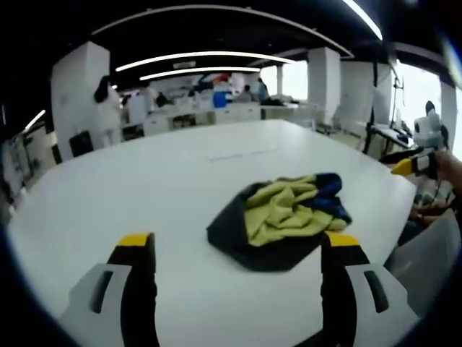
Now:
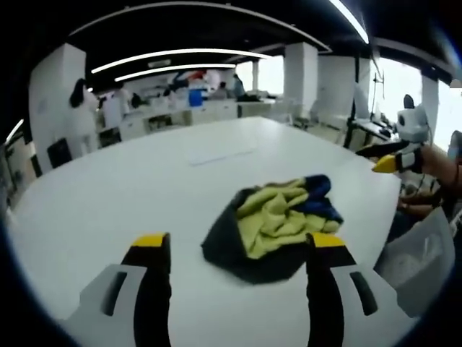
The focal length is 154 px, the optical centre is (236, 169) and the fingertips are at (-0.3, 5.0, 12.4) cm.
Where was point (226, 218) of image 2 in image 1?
[234, 207]
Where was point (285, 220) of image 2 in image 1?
[292, 213]
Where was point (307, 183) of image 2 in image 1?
[318, 180]
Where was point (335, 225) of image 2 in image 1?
[342, 223]
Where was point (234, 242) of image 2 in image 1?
[239, 229]
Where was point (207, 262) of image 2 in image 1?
[211, 245]
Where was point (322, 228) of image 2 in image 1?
[328, 224]
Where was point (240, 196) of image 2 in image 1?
[250, 188]
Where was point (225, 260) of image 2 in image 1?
[228, 245]
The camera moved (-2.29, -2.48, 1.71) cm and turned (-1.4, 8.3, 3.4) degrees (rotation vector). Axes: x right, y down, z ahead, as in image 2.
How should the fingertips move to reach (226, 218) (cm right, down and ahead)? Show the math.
In image 1: (234, 207)
Lens distortion: too large to triangulate
Depth ~ 26.3 cm
Right of the camera ~ -1.8 cm
Down from the camera ~ 8.7 cm
Offset = (right, down, depth) - fingertips = (-1.8, 8.7, 26.3) - (-0.3, 5.0, 12.4) = (-1.5, 3.7, 13.9) cm
If I closed now, would that point be between the fingertips? no
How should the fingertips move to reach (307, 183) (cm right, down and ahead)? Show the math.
In image 1: (318, 180)
Lens distortion: too large to triangulate
Depth ~ 33.0 cm
Right of the camera ~ 16.6 cm
Down from the camera ~ 3.3 cm
Offset = (right, down, depth) - fingertips = (16.6, 3.3, 33.0) - (-0.3, 5.0, 12.4) = (16.9, -1.7, 20.6) cm
If I closed now, would that point be between the fingertips? no
